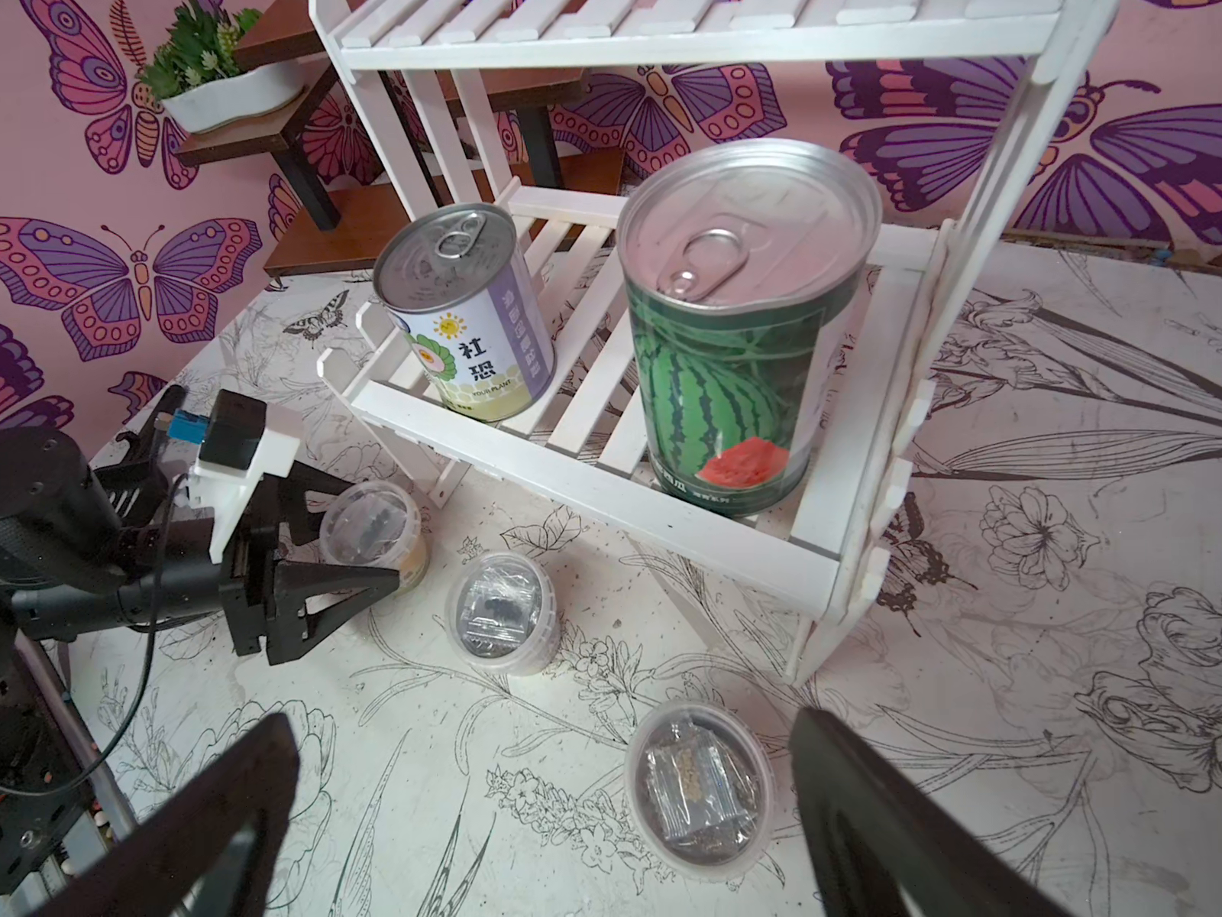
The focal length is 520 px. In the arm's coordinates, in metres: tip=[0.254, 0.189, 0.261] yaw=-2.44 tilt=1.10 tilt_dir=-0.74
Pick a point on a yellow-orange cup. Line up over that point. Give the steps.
Yellow-orange cup: pixel (372, 528)
Spot straight below the gripper: (645, 809)
Offset right in the picture ≈ -0.183 m
Offset up in the picture ≈ 0.163 m
Picture right, in the arm's axes = (cos(yaw), sin(yaw)) = (cos(-2.44), sin(-2.44)) = (-0.764, -0.645)
Picture up, in the arm's axes = (-sin(yaw), cos(yaw)) = (0.645, -0.764)
Move = offset right × picture right + offset up × picture up = -0.183 × (-0.764, -0.645) + 0.163 × (0.645, -0.764) = (0.245, -0.006) m
New position = tip + move = (0.254, 0.189) + (0.245, -0.006) = (0.499, 0.183) m
Length of the move = √(0.245² + (-0.006)²) = 0.245 m
Lined up to begin with (within 0.02 m)? 0.245 ≥ 0.02, so no
